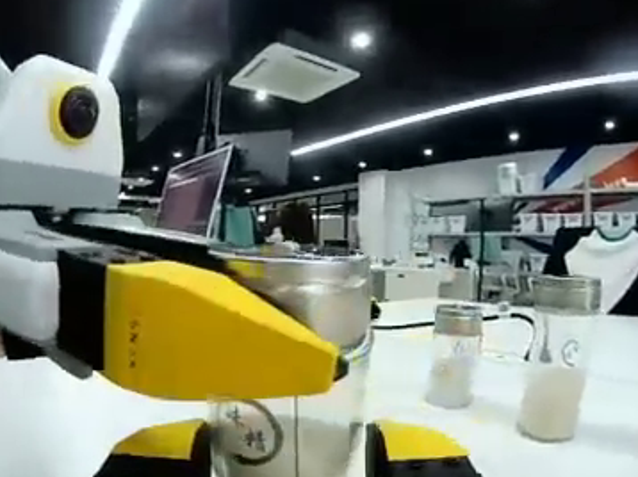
The spot at (528, 104) sits 4.1 meters from the camera.
From where the picture was taken, the spot at (106, 47) is about 2.5 meters away.
In the comparison between the bottle near (302, 433) and the spot at (507, 178), the closer to the camera is the bottle near (302, 433).
Measured from the camera, the farther of the spot at (428, 9) and the spot at (403, 114) is the spot at (403, 114).
The spot at (426, 86) sits 3.9 meters from the camera.
A straight line from the bottle near (302, 433) to the spot at (294, 98) would be 4.1 meters long.
The estimated depth of the spot at (294, 98) from the camera is 3.8 meters.
